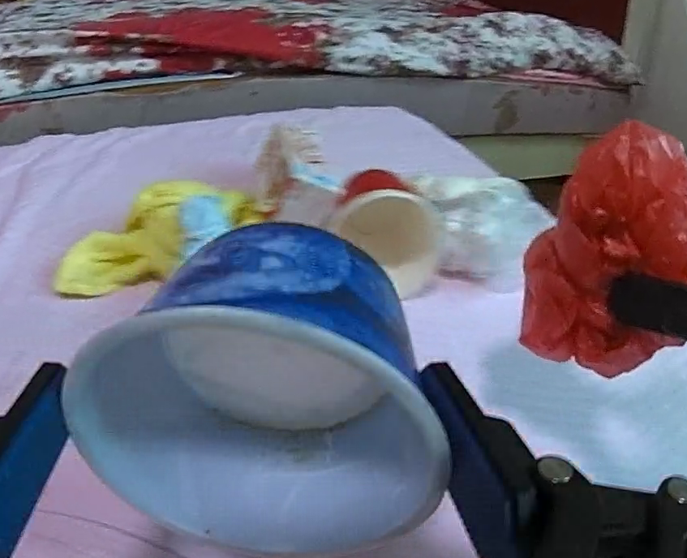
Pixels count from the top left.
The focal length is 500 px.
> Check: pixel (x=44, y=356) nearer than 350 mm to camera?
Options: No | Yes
Yes
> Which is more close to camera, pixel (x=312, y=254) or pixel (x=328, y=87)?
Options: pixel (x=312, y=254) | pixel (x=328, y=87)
pixel (x=312, y=254)
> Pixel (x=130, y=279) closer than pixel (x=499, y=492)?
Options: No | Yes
No
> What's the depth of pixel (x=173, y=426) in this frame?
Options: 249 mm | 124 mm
124 mm
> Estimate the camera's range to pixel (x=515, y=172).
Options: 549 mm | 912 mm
912 mm
